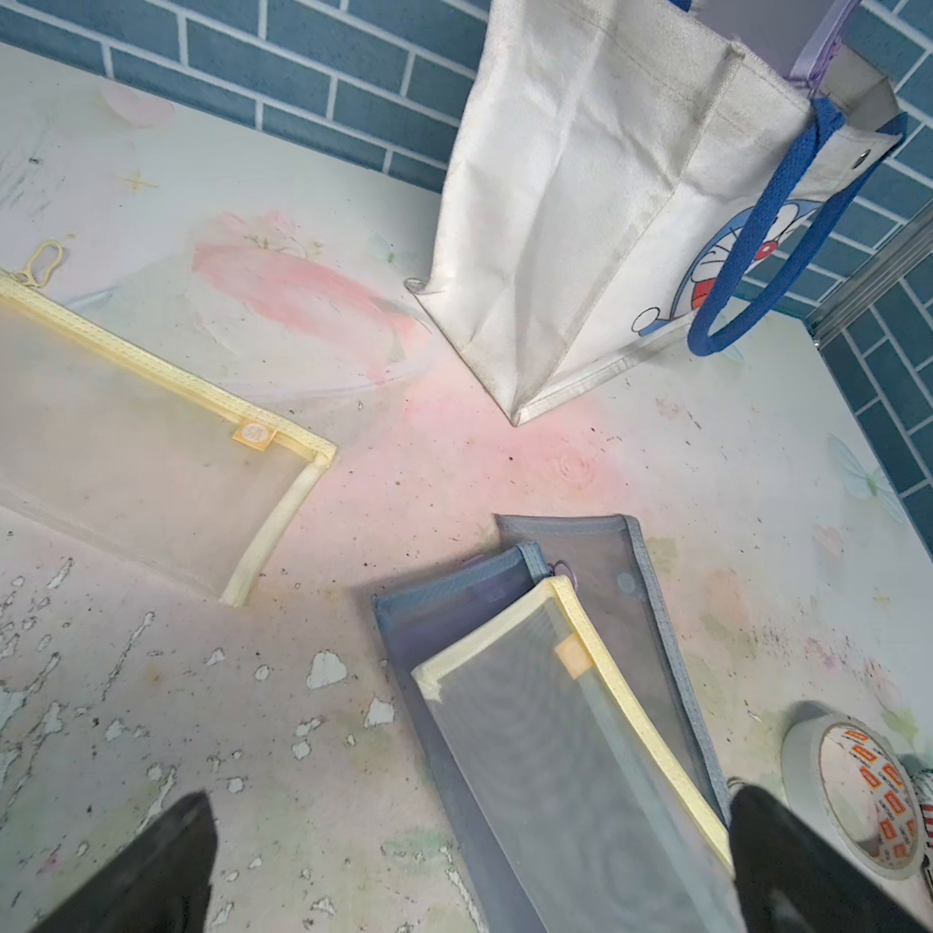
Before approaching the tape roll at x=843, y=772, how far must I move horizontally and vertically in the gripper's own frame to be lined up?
26.6 centimetres right and 24.3 centimetres down
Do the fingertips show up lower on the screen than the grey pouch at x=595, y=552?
Yes
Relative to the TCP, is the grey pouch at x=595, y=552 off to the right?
Yes
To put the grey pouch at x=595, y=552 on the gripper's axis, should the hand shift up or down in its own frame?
Down
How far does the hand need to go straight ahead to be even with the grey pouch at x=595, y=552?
26.4 centimetres
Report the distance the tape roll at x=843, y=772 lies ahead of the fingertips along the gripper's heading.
18.9 centimetres
